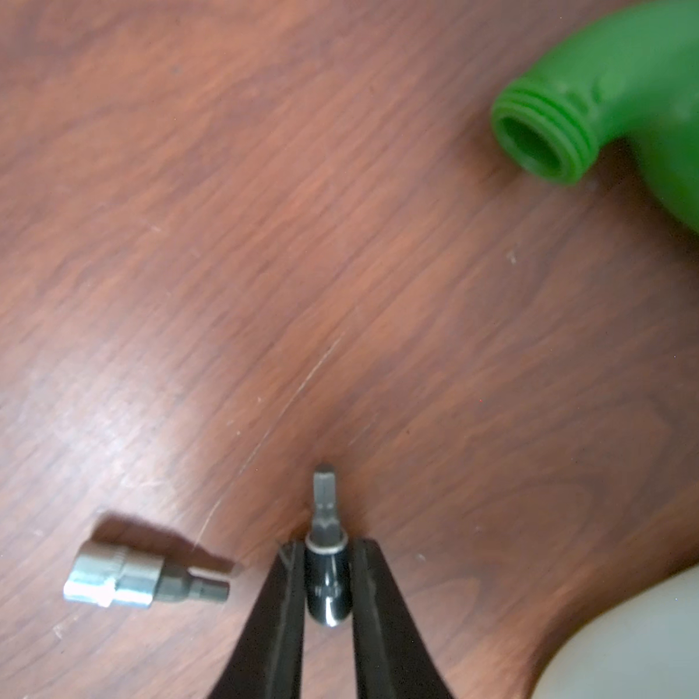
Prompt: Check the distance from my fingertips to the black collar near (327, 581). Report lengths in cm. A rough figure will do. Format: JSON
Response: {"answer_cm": 1}

